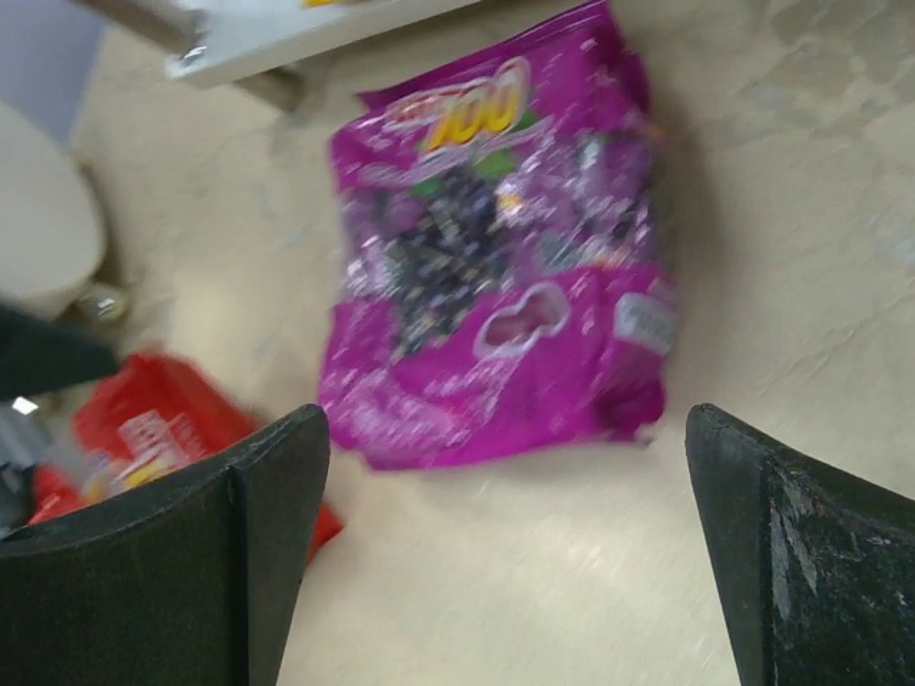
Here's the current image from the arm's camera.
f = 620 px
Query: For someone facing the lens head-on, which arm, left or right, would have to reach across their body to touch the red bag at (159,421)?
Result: Left.
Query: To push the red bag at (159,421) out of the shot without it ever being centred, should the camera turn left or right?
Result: Right.
